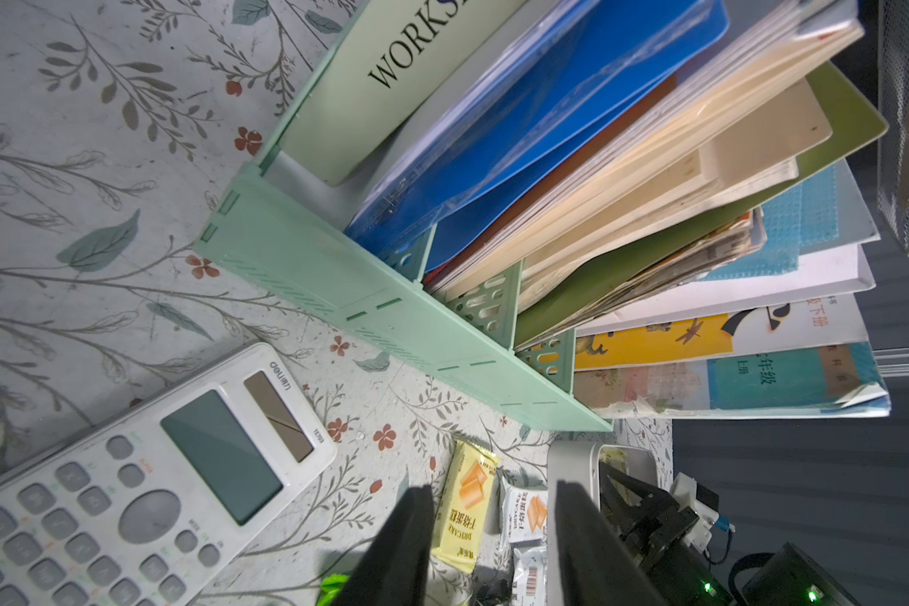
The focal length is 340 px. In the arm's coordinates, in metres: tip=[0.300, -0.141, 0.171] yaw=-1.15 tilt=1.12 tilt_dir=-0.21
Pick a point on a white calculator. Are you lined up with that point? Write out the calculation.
White calculator: pixel (127, 518)
Spot straight below the gripper: (280, 471)
Offset right in the image ≈ -0.054 m
Offset up in the image ≈ -0.014 m
Image right, in the arm's axes = (cos(yaw), sin(yaw)) = (cos(-1.15), sin(-1.15)) = (0.408, -0.913)
Image up, in the arm's axes = (-sin(yaw), cos(yaw)) = (0.913, 0.408)
Move = offset right × image right + offset up × image up = -0.054 × (0.408, -0.913) + (-0.014) × (0.913, 0.408) = (-0.035, 0.044) m
New position = tip + move = (0.300, -0.141) + (-0.035, 0.044) = (0.265, -0.097) m
Distance to move = √((-0.035)² + 0.044²) = 0.056 m
Lined up (within 0.02 m)? 0.056 ≥ 0.02, so no
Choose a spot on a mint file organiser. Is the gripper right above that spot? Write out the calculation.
Mint file organiser: pixel (263, 235)
Spot straight below the gripper: (280, 471)
Offset right in the image ≈ -0.042 m
Offset up in the image ≈ 0.095 m
Image right, in the arm's axes = (cos(yaw), sin(yaw)) = (cos(-1.15), sin(-1.15)) = (0.408, -0.913)
Image up, in the arm's axes = (-sin(yaw), cos(yaw)) = (0.913, 0.408)
Move = offset right × image right + offset up × image up = -0.042 × (0.408, -0.913) + 0.095 × (0.913, 0.408) = (0.070, 0.077) m
New position = tip + move = (0.300, -0.141) + (0.070, 0.077) = (0.370, -0.064) m
Distance to move = √(0.070² + 0.077²) = 0.104 m
Lined up (within 0.02 m)? 0.104 ≥ 0.02, so no
